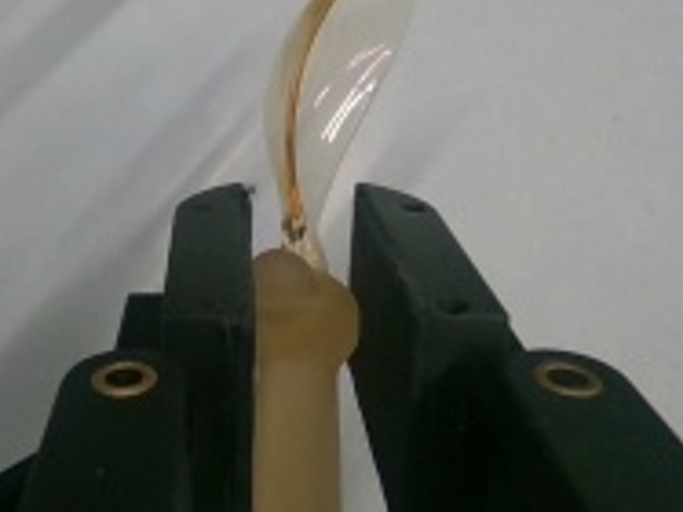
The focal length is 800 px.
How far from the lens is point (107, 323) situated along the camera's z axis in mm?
132

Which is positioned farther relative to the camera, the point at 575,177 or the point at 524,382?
the point at 575,177

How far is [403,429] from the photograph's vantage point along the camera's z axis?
83mm

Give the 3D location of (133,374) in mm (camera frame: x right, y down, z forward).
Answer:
(-19, 11, 72)

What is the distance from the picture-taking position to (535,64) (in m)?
0.180

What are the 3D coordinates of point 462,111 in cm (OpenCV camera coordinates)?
(2.4, -3.0, 16.9)

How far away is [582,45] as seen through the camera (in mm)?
186

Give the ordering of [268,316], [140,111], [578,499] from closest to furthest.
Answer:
1. [578,499]
2. [268,316]
3. [140,111]

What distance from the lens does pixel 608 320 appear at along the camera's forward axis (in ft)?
0.516

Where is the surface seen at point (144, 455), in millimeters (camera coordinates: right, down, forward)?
(-15, 15, 61)

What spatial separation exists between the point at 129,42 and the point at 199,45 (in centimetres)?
1.4

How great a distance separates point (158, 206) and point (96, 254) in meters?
0.015

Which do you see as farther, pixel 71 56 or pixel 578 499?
pixel 71 56

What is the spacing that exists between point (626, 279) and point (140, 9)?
11.1 cm

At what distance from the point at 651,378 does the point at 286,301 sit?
3.44 inches

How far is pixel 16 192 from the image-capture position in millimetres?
137

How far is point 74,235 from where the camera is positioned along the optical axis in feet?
0.447

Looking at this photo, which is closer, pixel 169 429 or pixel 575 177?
pixel 169 429

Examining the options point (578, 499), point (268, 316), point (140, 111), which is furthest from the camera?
point (140, 111)

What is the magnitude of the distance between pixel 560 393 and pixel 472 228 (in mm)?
87

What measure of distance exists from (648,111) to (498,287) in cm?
6.0

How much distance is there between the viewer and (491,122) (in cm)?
17.0

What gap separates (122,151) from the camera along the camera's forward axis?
145 mm
